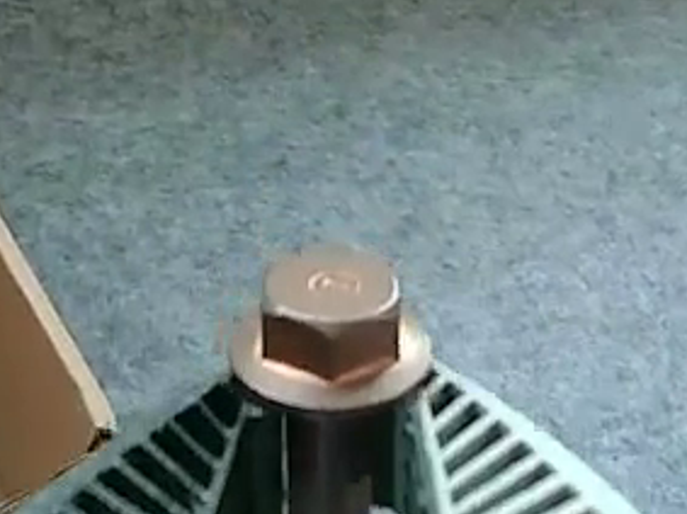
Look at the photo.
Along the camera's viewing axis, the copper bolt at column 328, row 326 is 4.6 in out.
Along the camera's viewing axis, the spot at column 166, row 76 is 15.7 in out.
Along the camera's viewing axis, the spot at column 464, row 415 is 4.5 in out.
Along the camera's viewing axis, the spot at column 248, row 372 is 4.7 in out.
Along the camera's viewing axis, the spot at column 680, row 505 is 13.2 in out.
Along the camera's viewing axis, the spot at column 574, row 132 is 18.0 in out.
